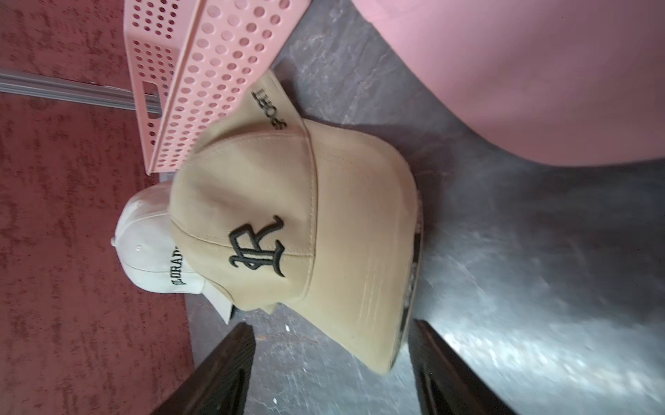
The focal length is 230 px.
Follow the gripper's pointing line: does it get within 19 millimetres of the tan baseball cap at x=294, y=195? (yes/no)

No

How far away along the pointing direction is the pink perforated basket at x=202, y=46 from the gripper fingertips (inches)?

~6.6 inches

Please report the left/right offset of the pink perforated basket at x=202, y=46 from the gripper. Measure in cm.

10.9 centimetres to the left

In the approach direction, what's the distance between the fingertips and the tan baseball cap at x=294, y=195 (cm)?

~9.6 centimetres

